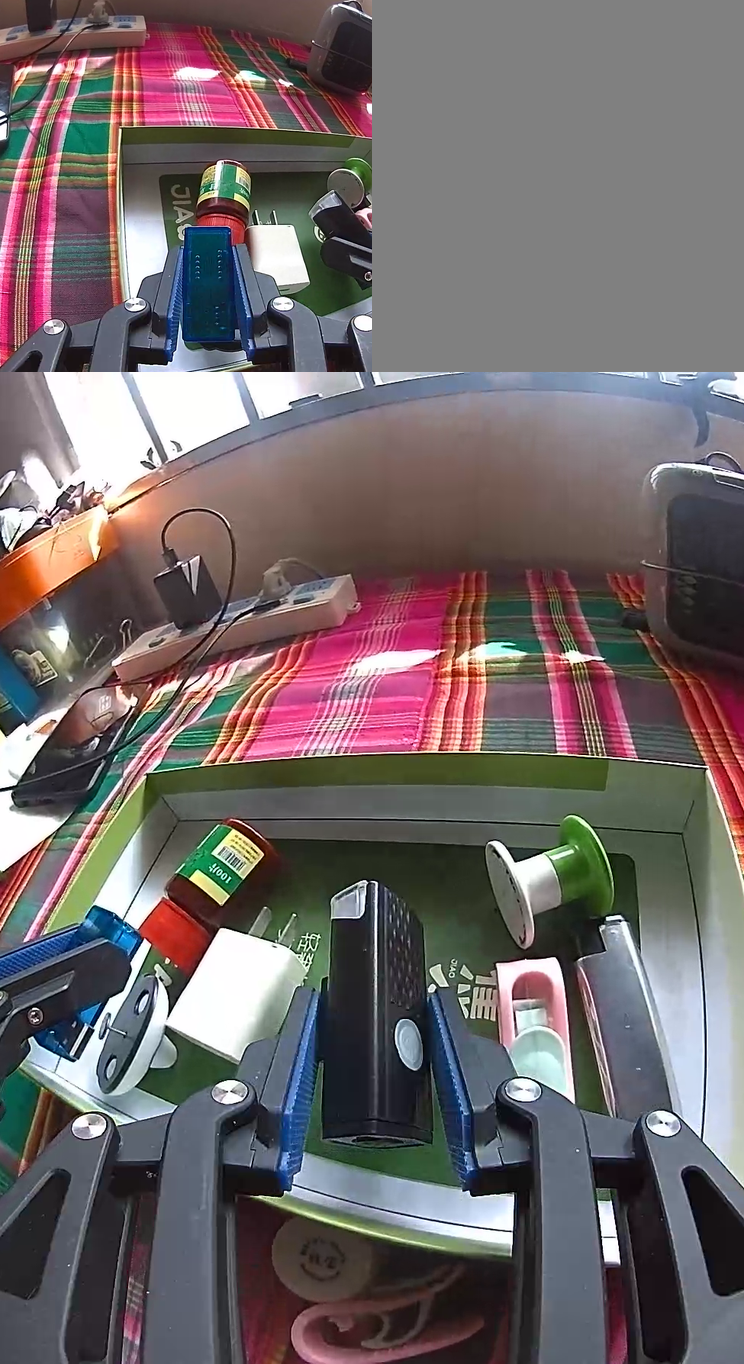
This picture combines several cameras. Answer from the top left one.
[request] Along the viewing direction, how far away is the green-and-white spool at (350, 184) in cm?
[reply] 18.1 cm
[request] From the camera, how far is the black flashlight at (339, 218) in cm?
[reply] 14.7 cm
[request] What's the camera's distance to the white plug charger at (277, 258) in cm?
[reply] 14.1 cm
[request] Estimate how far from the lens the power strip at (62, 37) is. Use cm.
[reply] 28.8 cm
